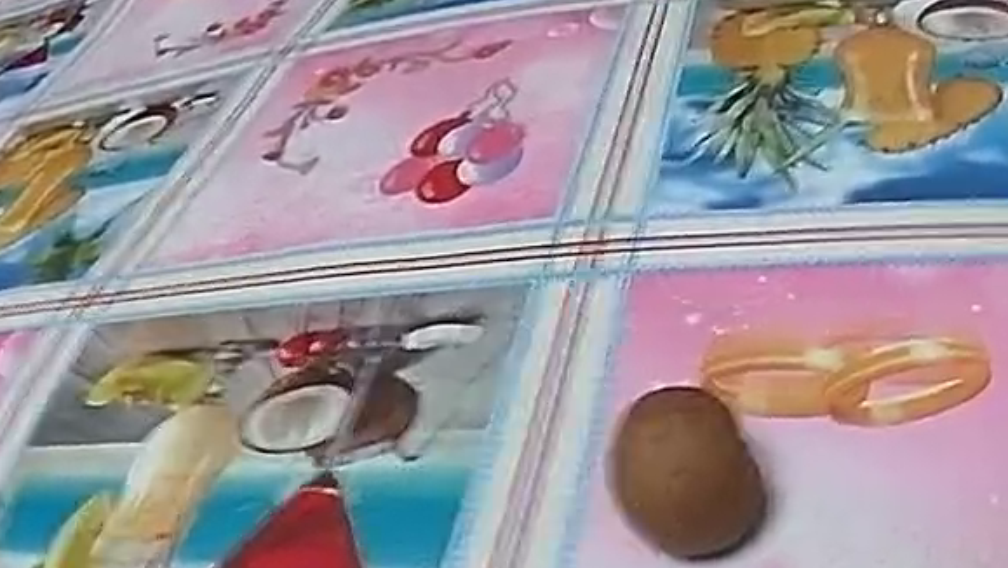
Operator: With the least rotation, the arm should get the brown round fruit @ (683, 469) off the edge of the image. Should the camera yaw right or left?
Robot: left
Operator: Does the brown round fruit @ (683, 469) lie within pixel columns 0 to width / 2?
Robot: no
